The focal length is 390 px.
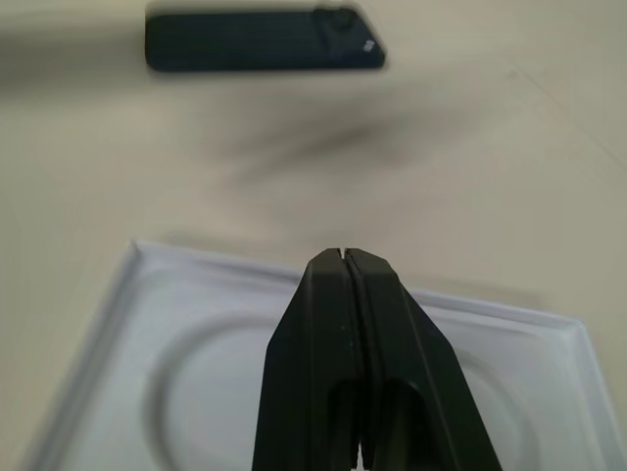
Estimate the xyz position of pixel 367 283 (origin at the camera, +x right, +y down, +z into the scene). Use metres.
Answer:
(0.011, 0.009, 0.073)

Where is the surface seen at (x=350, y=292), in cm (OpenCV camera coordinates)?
(0.8, 1.1, 7.4)

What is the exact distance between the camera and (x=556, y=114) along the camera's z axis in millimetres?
238

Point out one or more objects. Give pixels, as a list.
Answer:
- phone (263, 40)

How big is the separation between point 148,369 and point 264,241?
0.216 ft

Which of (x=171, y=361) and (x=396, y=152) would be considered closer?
(x=171, y=361)

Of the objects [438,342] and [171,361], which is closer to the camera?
[438,342]

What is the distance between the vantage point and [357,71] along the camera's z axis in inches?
9.75

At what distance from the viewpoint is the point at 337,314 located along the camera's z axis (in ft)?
0.22

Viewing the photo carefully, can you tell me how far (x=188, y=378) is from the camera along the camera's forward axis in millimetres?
132

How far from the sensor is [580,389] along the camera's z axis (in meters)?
0.14

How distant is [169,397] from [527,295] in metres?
0.14

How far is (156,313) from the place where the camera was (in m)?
0.14

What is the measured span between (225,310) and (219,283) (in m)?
0.01

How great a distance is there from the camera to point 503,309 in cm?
15.2

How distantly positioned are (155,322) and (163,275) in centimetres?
2.0

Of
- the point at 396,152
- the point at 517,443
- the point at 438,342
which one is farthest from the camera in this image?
the point at 396,152

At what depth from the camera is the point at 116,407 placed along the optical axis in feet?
0.41
